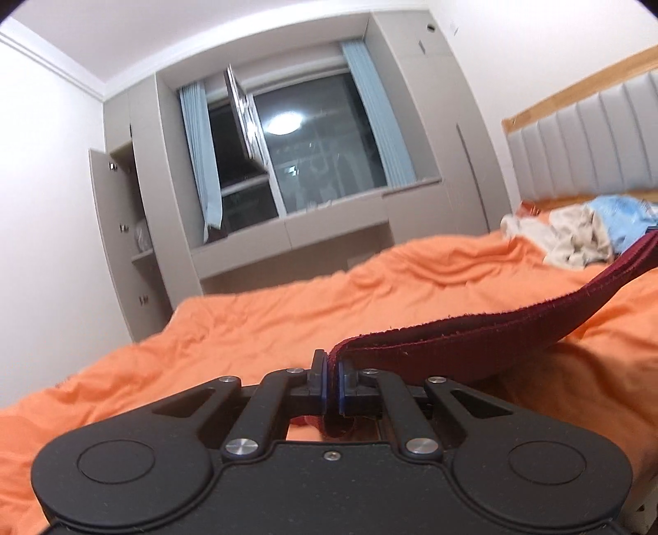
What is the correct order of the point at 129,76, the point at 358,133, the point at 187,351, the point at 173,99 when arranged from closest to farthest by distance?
the point at 187,351 → the point at 129,76 → the point at 173,99 → the point at 358,133

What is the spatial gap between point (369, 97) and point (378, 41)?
539mm

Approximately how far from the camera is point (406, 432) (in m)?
0.065

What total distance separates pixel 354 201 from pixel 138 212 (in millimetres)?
1764

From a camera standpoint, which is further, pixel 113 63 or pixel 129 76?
pixel 129 76

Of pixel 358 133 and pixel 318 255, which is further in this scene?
pixel 358 133

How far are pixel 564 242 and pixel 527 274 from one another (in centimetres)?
18.5

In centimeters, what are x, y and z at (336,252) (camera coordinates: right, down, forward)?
(2.3, -22.2, 214.9)

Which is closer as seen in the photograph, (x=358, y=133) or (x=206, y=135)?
(x=206, y=135)

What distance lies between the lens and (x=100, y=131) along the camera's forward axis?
1.701 meters

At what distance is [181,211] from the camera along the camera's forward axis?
6.381 feet

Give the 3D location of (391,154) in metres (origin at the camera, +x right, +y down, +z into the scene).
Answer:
(0.483, -1.081, 2.382)

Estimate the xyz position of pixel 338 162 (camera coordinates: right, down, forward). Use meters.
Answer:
(0.051, -1.162, 2.805)

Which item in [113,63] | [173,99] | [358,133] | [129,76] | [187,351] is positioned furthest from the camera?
[358,133]

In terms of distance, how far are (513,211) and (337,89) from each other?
2.039 meters

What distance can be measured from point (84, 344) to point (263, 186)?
1.976 meters

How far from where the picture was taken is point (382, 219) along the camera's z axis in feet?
6.601

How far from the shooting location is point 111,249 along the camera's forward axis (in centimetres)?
173.0

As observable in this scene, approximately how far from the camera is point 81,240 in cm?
144.5

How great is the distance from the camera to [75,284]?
1.333 m

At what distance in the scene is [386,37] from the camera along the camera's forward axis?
1824 mm

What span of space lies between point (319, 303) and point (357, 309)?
17.5 cm

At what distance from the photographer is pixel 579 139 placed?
3.084ft
